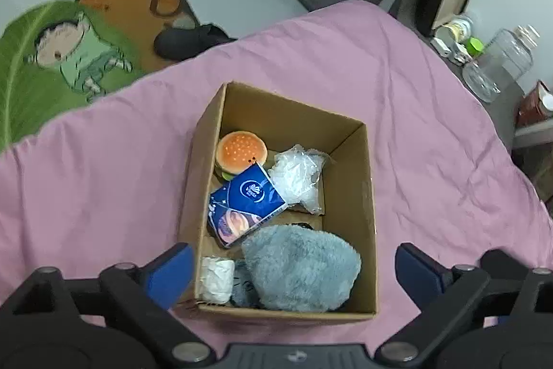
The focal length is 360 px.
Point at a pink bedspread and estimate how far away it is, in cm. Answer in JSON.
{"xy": [74, 179], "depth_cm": 28.5}
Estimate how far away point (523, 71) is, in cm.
69.0
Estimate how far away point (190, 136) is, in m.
0.361
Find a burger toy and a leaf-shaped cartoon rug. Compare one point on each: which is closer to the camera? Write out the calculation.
Burger toy: at (241, 150), depth ≈ 34.8 cm
Leaf-shaped cartoon rug: at (35, 69), depth ≈ 72.6 cm
Compare the depths: 34.8 < 72.6
Closer: burger toy
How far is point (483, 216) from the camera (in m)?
0.521
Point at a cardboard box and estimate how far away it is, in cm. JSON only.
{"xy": [369, 206], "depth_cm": 31.8}
